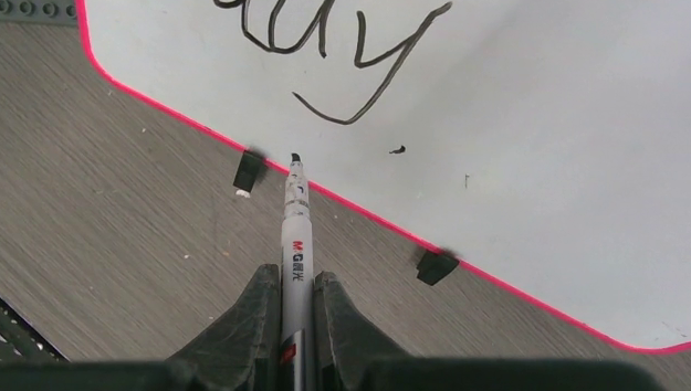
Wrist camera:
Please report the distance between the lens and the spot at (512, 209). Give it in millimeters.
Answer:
270 mm
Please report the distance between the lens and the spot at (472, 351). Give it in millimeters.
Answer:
356 mm
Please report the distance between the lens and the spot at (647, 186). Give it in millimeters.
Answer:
232 mm
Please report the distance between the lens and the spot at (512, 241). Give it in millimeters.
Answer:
290 mm
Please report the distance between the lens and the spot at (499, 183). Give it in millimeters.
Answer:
259 mm
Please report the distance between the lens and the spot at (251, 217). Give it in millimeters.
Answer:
340 mm
